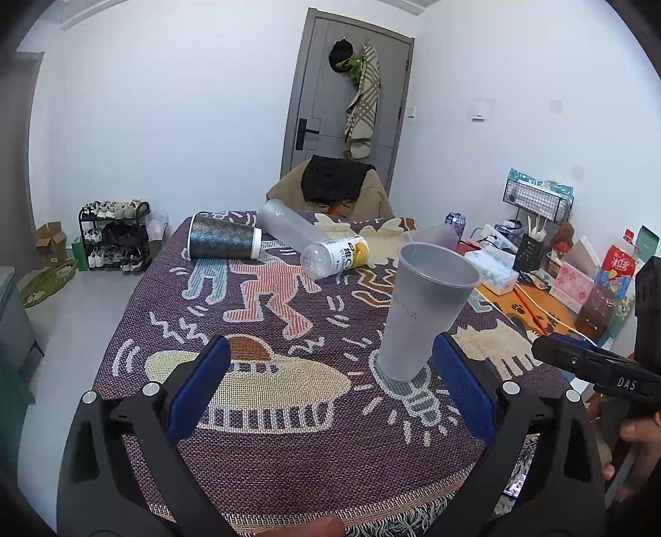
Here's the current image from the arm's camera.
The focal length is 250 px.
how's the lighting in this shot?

The room is brightly and fairly evenly lit.

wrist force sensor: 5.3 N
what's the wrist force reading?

5.3 N

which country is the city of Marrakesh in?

Marrakesh is in Morocco.

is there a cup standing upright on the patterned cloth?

Yes, a tall frosted cup is standing upright on it.

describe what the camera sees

A gripper with blue pads faces a table covered in a patterned woven cloth with several cups on it, in a white-walled room with a door and shoes in the background.

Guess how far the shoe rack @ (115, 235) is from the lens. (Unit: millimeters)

Close to 1398 millimetres.

